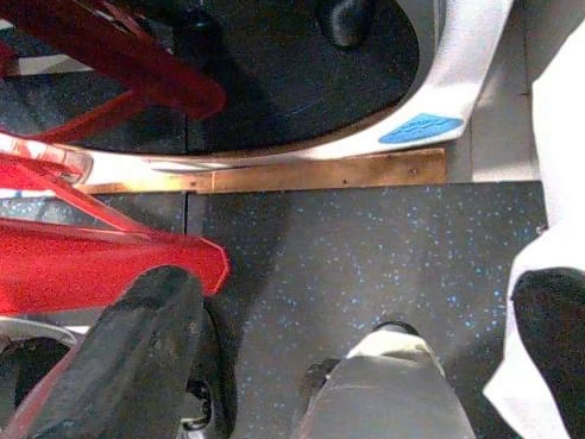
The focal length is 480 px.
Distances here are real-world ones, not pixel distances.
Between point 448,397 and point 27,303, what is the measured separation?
360mm

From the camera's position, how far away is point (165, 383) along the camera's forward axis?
2.88 inches

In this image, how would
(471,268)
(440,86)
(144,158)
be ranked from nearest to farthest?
(440,86) < (471,268) < (144,158)

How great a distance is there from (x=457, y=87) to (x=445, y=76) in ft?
0.173

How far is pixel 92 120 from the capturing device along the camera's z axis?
602 mm

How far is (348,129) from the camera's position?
1.814ft

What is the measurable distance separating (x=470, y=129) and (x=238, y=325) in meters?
0.471

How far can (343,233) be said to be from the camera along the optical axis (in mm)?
627

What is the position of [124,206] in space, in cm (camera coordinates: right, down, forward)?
(-25.8, -2.0, 73.5)

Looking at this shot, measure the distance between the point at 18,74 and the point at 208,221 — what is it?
1.070ft

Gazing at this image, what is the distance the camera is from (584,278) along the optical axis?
8.4 centimetres

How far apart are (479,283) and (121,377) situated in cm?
58.0

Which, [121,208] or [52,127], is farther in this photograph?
[121,208]

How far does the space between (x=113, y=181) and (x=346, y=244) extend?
415 mm

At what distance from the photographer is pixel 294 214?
0.647 metres

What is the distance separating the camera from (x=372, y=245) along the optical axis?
616 mm

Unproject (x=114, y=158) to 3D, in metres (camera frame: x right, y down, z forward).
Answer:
(-0.251, -0.085, 0.679)

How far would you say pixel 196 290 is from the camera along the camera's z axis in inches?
3.60

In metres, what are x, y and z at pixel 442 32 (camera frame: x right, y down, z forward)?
(0.106, -0.132, 0.348)

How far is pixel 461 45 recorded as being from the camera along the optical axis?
383 mm

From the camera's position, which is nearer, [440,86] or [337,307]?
[440,86]

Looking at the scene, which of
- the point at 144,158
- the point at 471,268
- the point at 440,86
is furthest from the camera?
the point at 144,158

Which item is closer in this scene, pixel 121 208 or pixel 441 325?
pixel 441 325
